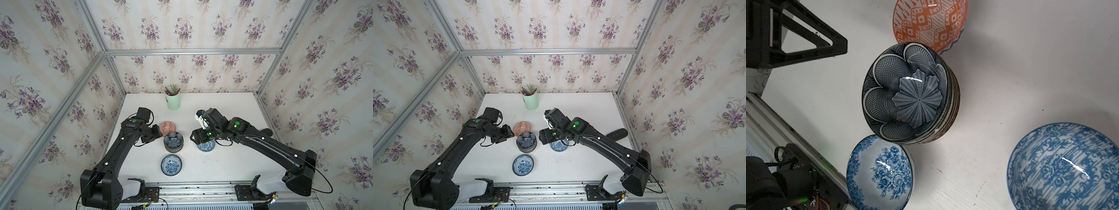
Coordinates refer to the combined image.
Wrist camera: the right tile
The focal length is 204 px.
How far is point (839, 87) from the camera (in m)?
0.42
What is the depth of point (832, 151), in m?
0.41
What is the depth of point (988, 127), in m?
0.30
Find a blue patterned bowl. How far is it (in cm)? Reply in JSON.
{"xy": [1071, 183], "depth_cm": 25.1}
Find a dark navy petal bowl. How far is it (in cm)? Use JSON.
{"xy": [908, 95], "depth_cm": 28.3}
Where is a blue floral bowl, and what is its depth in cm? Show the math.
Position in the image: (880, 176)
Edge pixels: (847, 165), (911, 193)
Size in the image = sqrt((911 - 847)^2 + (193 - 165)^2) = 70 px
Actual size ≈ 10.9 cm
Distance = focal length * actual size / size in the image = 204 * 10.9 / 70 = 31.8 cm
